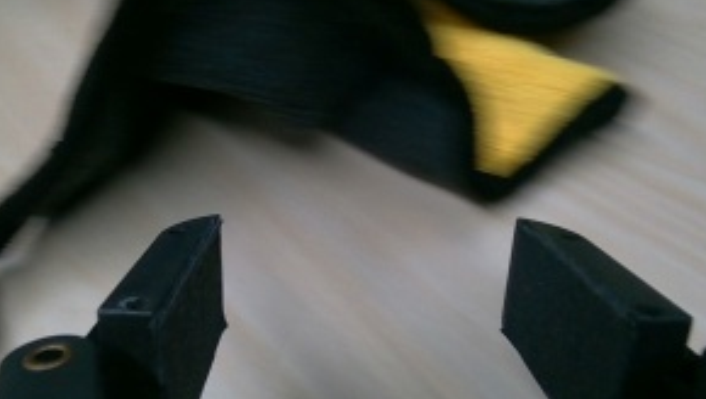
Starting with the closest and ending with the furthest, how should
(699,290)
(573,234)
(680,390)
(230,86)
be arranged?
(680,390)
(573,234)
(699,290)
(230,86)

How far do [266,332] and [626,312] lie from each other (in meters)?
0.09

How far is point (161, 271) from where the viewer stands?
7.3 centimetres

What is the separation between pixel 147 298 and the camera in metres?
0.07

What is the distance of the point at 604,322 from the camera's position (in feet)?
0.24

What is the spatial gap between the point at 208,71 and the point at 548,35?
124 millimetres

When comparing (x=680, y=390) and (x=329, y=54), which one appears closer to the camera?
(x=680, y=390)

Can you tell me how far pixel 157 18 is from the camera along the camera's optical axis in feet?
0.51

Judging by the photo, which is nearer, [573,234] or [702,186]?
[573,234]

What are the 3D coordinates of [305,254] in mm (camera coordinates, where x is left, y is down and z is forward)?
(14, 16, 152)

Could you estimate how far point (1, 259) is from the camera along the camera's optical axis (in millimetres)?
156

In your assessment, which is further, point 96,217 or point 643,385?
point 96,217

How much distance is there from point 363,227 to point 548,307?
0.247 ft

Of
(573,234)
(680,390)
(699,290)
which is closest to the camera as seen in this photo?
(680,390)

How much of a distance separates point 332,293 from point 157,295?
0.08 metres

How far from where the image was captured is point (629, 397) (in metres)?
0.07

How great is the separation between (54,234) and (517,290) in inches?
5.48

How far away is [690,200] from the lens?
0.513 feet

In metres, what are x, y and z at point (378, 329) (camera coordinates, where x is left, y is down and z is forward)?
(-0.006, 0.034, 0.138)

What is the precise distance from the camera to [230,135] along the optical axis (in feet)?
0.59

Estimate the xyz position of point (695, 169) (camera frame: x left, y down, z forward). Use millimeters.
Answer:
(-100, -9, 163)

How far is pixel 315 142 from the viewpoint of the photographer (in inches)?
6.97

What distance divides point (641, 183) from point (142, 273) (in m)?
0.14
